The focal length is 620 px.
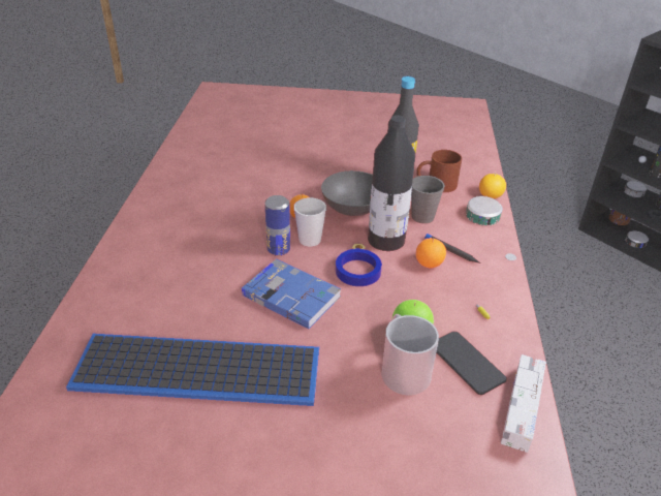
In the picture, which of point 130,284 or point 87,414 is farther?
point 130,284

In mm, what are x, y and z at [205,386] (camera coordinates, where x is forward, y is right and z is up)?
(1089, -219, -243)

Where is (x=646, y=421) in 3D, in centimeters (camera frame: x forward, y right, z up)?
(199.3, 100.9, -55.3)

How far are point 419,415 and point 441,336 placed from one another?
7.85 inches

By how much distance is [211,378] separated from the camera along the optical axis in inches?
43.44

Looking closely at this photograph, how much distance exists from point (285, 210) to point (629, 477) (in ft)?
4.366

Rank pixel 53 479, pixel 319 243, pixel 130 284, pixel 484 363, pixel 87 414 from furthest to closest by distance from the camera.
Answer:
pixel 319 243
pixel 130 284
pixel 484 363
pixel 87 414
pixel 53 479

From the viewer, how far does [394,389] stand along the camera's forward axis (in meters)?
1.108

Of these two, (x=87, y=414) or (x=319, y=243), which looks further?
(x=319, y=243)

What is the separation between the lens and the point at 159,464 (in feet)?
3.239

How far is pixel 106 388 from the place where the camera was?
3.563 feet

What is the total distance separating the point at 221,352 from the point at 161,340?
119 mm

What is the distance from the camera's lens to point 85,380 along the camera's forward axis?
1.094m

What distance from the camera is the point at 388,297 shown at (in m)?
1.307

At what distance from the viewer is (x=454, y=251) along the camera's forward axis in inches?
55.75

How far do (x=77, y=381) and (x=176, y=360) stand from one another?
0.556 ft

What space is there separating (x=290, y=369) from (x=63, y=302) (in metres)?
0.507

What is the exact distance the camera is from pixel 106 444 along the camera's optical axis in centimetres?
101.3

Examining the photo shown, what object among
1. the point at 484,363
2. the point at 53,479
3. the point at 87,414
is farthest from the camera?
the point at 484,363

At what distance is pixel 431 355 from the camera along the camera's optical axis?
106.0 cm

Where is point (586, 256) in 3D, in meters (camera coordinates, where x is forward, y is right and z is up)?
(2.652, 1.088, -0.037)

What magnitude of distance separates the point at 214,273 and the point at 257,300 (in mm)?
139
